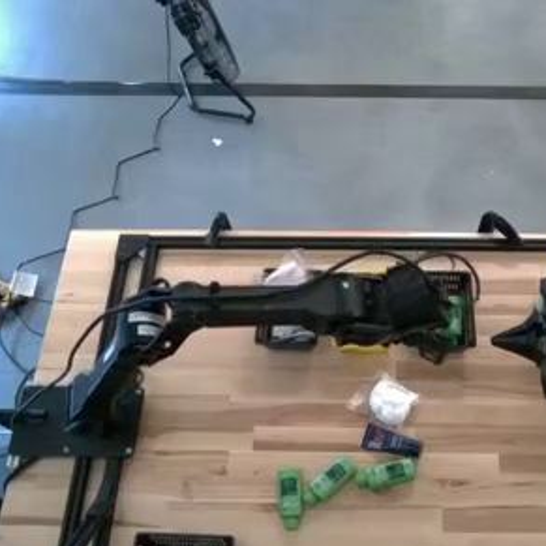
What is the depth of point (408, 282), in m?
0.843
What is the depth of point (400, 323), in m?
0.759
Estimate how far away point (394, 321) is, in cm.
75.4
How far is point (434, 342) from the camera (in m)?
0.856
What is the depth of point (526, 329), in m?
0.880
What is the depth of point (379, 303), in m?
0.749
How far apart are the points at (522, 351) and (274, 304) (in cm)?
39.1
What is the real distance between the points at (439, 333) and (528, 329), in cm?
13.7
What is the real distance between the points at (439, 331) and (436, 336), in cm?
1.0
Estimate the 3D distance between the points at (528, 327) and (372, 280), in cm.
26.3
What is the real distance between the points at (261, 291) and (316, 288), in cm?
6.5
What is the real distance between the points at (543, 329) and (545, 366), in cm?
8.7
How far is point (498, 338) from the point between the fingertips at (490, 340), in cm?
1.5
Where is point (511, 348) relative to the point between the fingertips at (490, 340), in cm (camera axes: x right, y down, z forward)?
2.8, 1.1, -1.3
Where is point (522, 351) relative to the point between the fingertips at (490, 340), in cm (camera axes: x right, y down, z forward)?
4.3, 1.7, -1.9
